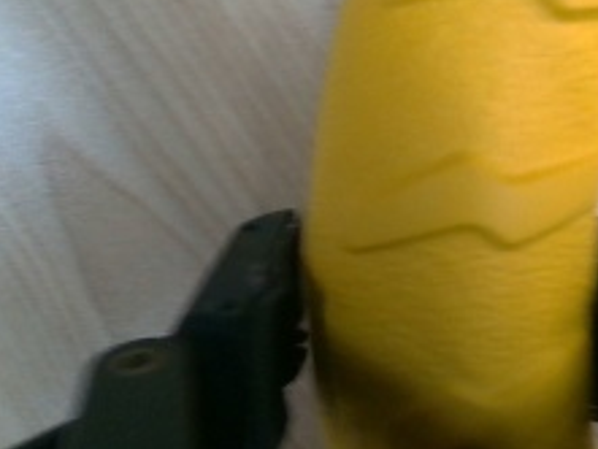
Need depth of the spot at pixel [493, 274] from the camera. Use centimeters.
6.6 cm
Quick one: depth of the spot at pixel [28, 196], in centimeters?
11.3 cm
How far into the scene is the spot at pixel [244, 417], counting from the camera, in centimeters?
7.3 cm
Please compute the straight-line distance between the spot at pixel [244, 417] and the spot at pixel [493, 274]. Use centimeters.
3.4 cm
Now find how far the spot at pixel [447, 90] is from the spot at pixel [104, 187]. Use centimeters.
7.1 cm
